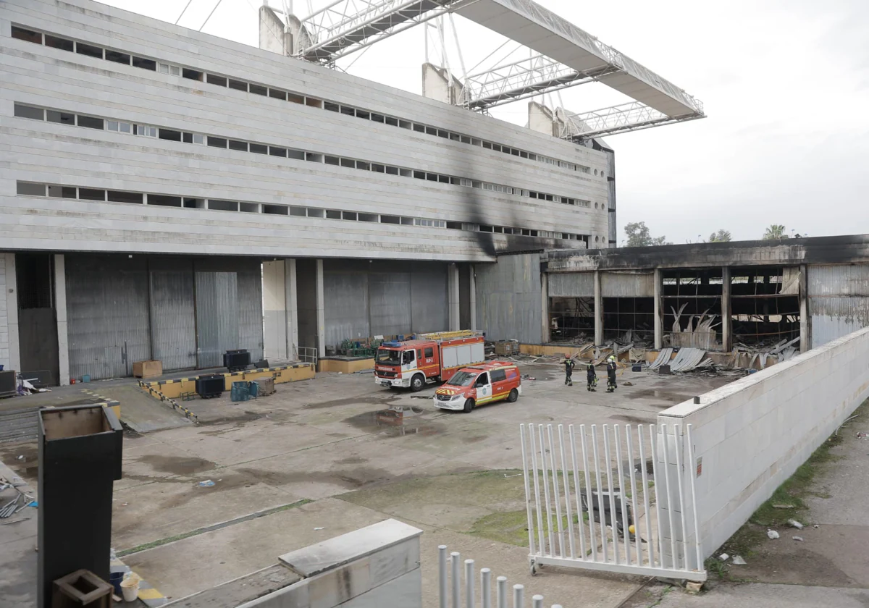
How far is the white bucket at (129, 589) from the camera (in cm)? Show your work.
Opposite edges: (130, 573), (128, 602)
Physical size ≈ 41.9 cm
Apparent size = √((130 - 128)² + (602 - 573)²) = 29 px
Focal length ≈ 590 px
Distance = focal length × physical size / apparent size = 590 × 41.9 / 29 = 852.4 cm
